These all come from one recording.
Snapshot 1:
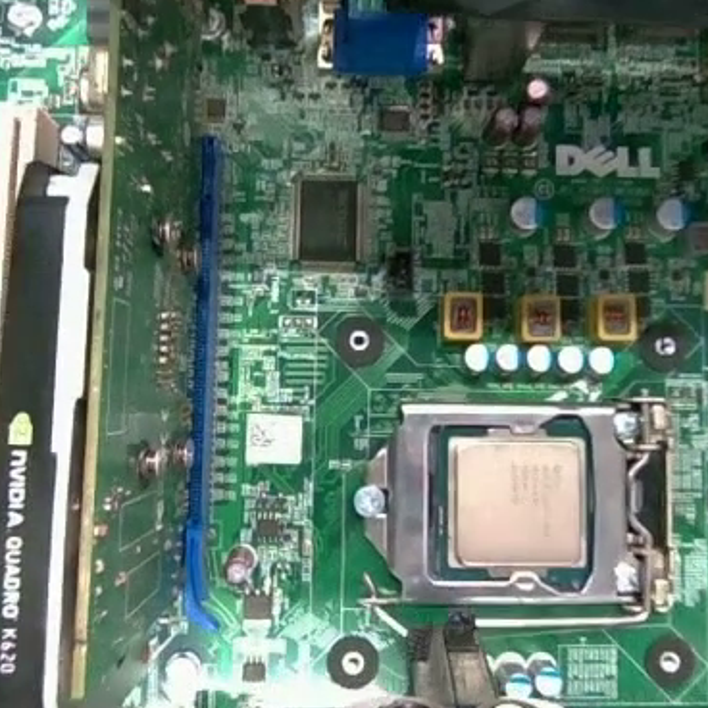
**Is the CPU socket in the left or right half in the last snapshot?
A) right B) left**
A) right

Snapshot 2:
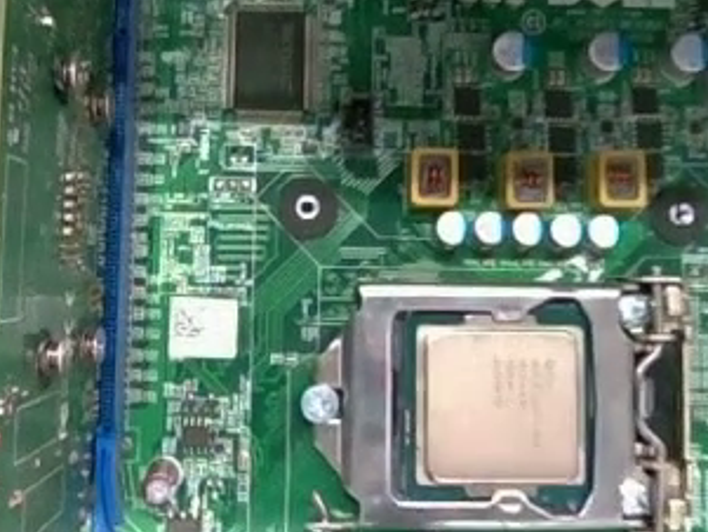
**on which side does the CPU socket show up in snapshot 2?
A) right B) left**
A) right

